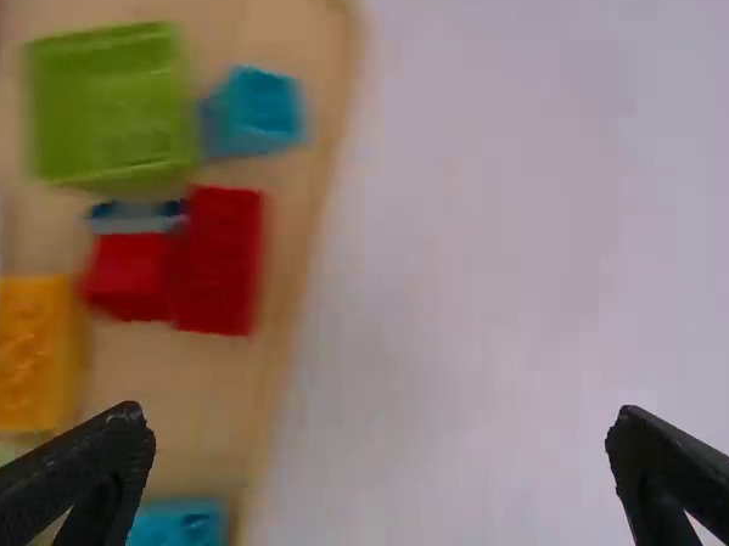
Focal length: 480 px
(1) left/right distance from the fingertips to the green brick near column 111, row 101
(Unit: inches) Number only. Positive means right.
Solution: -4.8
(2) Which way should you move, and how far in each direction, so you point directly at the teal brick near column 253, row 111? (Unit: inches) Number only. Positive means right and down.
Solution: -2.2, -1.5
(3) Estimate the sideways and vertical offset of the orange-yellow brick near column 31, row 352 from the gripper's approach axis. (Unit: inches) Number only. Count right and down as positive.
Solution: -5.9, 2.1
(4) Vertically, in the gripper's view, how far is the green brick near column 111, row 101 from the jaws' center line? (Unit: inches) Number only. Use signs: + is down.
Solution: -1.7
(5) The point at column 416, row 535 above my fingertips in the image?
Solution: no
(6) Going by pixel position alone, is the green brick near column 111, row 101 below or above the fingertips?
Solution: above
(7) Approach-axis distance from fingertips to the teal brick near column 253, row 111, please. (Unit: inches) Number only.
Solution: 6.0
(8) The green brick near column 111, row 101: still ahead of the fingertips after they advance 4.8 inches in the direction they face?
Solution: yes
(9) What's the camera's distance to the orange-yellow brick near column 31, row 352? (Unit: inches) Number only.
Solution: 8.0
